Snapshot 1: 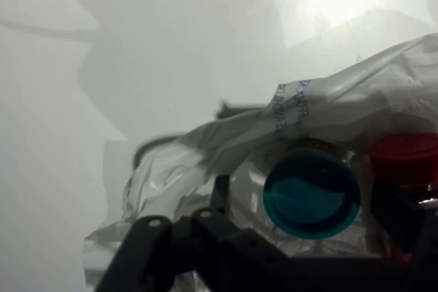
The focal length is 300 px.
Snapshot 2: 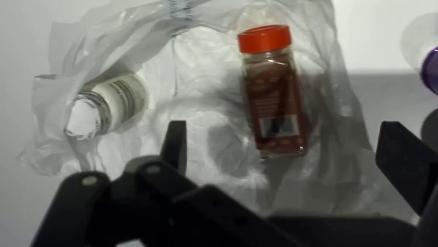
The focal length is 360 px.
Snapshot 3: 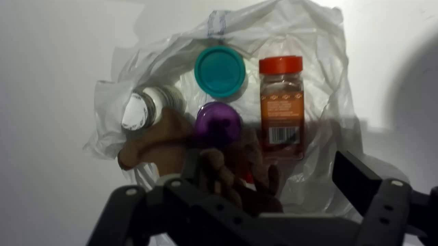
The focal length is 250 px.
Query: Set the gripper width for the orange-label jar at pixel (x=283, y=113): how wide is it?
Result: 42 millimeters
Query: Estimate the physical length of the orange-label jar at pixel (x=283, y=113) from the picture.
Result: 105 millimeters
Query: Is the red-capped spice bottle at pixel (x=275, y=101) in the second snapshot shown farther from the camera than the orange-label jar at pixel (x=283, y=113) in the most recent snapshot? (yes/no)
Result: yes
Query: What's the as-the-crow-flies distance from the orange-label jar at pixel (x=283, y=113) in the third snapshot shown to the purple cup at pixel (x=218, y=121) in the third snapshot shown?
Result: 66 millimeters
